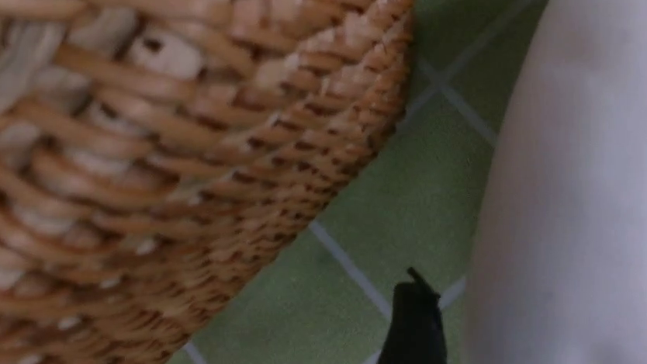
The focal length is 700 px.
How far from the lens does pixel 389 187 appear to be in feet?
0.56

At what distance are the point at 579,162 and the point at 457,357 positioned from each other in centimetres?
3.5

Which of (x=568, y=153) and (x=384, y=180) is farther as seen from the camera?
(x=384, y=180)

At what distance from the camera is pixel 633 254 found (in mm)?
99

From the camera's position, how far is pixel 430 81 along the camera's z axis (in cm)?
16.7

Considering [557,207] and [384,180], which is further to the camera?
[384,180]

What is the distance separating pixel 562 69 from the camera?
4.30 inches

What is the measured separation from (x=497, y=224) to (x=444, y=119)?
58mm

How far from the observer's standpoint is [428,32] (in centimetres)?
16.7

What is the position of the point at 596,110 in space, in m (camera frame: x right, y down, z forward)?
(0.041, -0.011, 0.104)

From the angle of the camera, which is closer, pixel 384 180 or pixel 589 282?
pixel 589 282

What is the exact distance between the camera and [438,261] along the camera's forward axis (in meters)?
0.17

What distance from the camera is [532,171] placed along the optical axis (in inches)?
4.25

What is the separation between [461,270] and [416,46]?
2.14 inches

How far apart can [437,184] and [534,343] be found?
6.7 centimetres

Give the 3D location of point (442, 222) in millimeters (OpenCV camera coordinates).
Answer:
(28, 10, 166)

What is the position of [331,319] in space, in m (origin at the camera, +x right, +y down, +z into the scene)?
(0.002, 0.034, 0.173)

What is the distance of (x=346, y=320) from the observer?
0.564 feet

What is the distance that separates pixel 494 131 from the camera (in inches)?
6.43
